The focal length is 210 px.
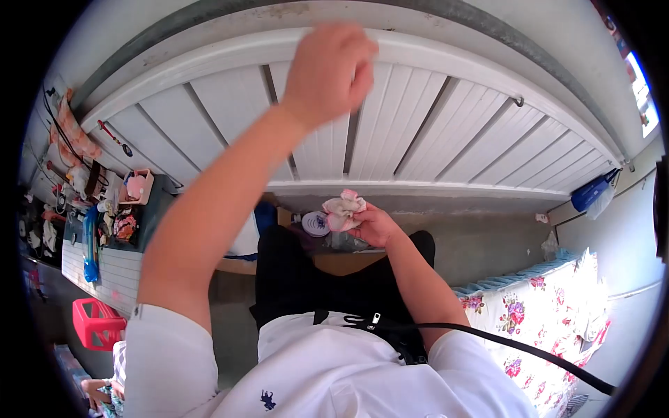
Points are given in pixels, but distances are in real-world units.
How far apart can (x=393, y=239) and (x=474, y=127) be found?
0.336 m

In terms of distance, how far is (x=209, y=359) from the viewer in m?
0.143

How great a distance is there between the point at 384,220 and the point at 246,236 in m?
0.634

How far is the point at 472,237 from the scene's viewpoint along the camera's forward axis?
1187 mm

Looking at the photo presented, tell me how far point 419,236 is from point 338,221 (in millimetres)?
319

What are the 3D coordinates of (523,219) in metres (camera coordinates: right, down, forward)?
(1.323, 0.079, 1.160)

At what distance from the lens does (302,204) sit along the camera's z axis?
105.7cm

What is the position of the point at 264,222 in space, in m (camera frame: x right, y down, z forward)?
(-0.353, 0.061, 0.894)

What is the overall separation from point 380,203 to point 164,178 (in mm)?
924

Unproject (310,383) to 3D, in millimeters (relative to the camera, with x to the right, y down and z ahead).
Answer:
(-40, 204, 185)

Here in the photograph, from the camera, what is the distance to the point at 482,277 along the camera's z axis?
125.0 cm

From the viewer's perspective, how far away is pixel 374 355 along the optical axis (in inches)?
10.35

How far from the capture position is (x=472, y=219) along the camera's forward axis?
1155 mm

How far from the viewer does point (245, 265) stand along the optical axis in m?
0.850

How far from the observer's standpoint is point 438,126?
42.6cm

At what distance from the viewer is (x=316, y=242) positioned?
1143mm
